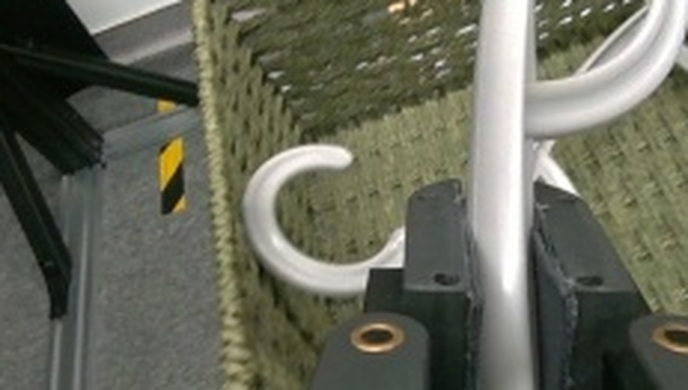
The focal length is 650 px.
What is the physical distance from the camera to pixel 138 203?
1258 mm

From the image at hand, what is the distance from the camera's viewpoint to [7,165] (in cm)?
115.0

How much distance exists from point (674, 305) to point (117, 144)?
1279mm

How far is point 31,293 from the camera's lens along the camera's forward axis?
47.72 inches

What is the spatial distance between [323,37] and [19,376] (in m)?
1.013

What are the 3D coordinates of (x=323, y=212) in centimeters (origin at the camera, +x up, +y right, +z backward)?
(-0.9, -0.9, -32.9)

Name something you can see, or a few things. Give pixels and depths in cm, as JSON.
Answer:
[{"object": "basket", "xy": [305, 37], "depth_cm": 31.9}]

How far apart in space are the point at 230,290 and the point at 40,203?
1114 mm

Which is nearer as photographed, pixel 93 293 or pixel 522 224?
pixel 522 224

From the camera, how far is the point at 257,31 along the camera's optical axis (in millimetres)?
313

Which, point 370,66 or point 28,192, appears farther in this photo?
point 28,192

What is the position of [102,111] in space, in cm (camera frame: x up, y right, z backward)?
(17.7, -50.5, -145.0)

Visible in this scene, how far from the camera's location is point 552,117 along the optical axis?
113mm

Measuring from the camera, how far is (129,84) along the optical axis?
4.163 feet

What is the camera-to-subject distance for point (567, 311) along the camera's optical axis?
0.076 meters

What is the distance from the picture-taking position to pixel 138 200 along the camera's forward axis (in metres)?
1.265

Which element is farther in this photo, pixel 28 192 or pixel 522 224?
pixel 28 192

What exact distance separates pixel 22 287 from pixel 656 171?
119.2 cm
